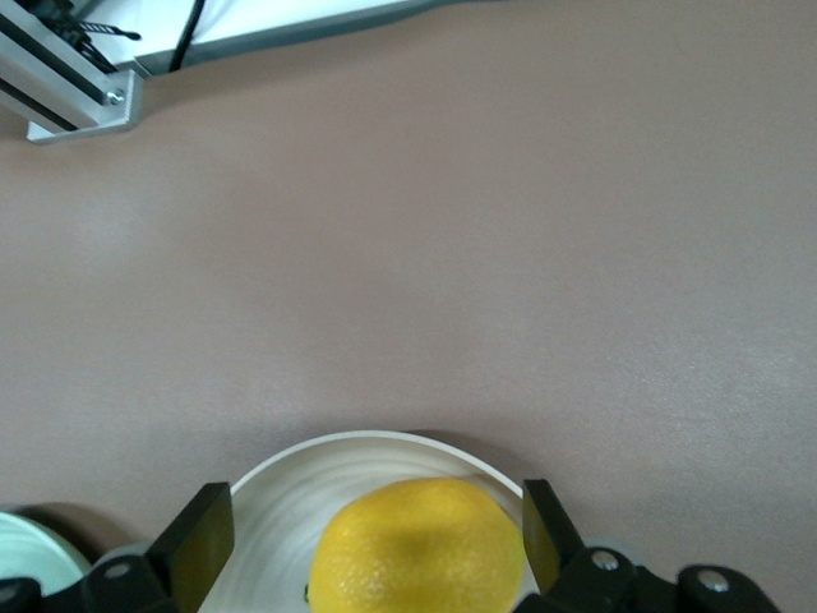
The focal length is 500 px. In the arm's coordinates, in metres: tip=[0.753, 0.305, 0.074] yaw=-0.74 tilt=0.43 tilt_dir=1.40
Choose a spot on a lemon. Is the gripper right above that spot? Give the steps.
Lemon: at (421, 545)
Spot straight below the gripper: (409, 477)
Gap right in the picture ≈ 0.010 m
Gap up in the picture ≈ -0.020 m
Picture right, in the arm's axes = (cos(yaw), sin(yaw)) = (cos(-0.74), sin(-0.74)) = (0.738, -0.674)
Picture up, in the arm's axes = (-sin(yaw), cos(yaw)) = (0.674, 0.738)
Move = gap right × picture right + gap up × picture up = 0.010 × (0.738, -0.674) + (-0.020) × (0.674, 0.738) = (-0.006, -0.022) m
Target = tip + move = (0.753, 0.305) + (-0.006, -0.022) = (0.747, 0.283) m
Length of the move = √((-0.006)² + (-0.022)²) = 0.023 m
Lined up (within 0.02 m)? 0.023 ≥ 0.02, so no
